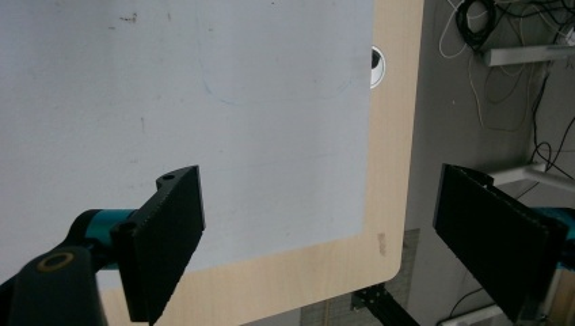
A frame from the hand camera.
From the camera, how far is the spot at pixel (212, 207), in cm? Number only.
33
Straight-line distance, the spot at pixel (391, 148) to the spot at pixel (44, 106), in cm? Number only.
39
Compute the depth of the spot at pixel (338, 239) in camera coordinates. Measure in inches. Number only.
17
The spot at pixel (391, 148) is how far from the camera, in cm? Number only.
41
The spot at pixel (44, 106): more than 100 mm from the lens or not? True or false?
True.
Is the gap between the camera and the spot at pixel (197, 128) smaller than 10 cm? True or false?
False.
